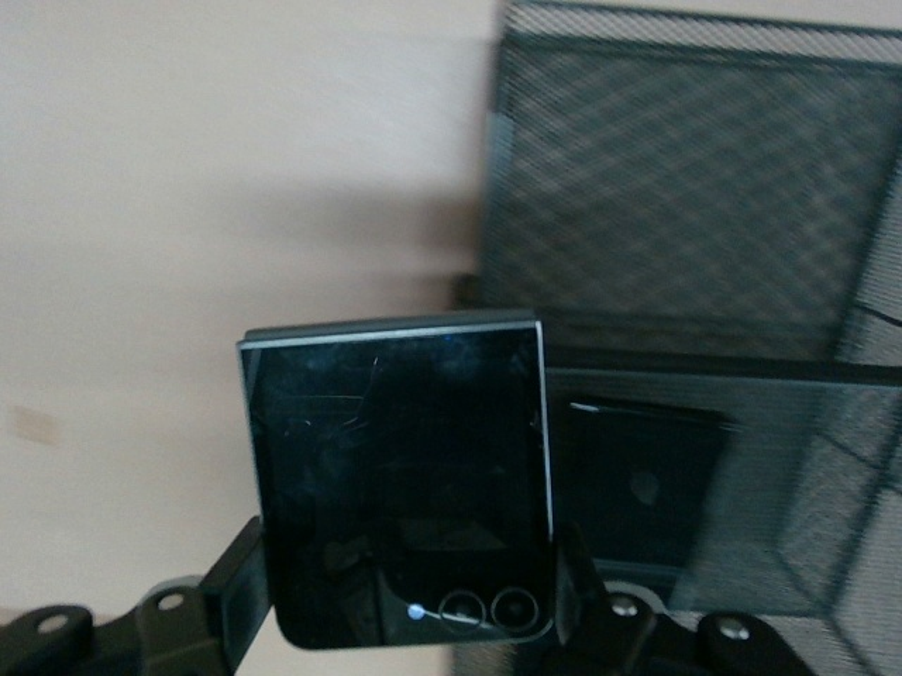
Q1. How wide does the black phone at [399, 430] measure? Use centimeters.
A1. approx. 7.5 cm

Q2. Camera-to-black phone at [399, 430] range? Use centimeters.
A2. approx. 13.9 cm

